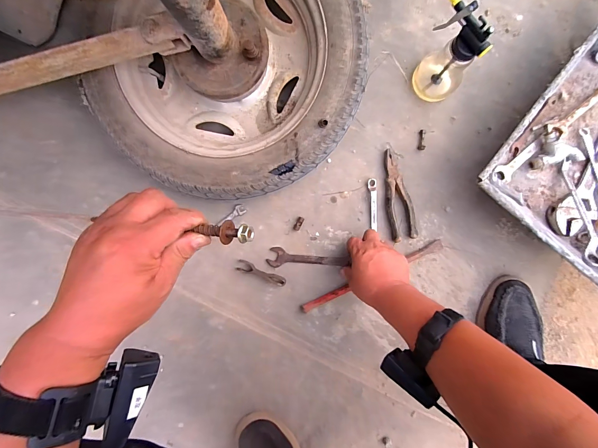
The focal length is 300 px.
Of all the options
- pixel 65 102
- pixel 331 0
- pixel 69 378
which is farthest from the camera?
pixel 65 102

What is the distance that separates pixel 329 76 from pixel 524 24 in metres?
0.438

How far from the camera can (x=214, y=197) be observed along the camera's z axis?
1.582ft

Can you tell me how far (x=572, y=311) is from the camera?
56.4 centimetres

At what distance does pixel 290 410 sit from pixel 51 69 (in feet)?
2.064

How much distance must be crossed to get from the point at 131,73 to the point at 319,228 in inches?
15.52

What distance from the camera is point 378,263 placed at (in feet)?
1.482

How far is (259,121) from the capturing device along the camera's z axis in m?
0.505

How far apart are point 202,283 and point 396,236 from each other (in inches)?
14.25

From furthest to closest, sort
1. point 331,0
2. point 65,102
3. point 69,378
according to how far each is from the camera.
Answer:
1. point 65,102
2. point 331,0
3. point 69,378

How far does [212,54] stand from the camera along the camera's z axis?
405 millimetres

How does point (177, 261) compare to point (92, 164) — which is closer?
point (177, 261)

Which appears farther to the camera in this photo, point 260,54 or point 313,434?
point 313,434

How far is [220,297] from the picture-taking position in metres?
0.538

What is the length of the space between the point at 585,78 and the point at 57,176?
3.301 feet

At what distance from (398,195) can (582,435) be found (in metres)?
0.397

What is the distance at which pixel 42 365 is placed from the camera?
0.203 m

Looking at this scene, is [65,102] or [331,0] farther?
[65,102]

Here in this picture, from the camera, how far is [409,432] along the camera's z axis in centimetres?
55.6

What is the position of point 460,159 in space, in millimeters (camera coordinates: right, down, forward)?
(305, -121, 563)

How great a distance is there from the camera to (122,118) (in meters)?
0.454

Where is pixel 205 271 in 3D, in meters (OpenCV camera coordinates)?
(-0.168, 0.086, 0.537)

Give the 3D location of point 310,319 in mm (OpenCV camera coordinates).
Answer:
(21, 174, 545)
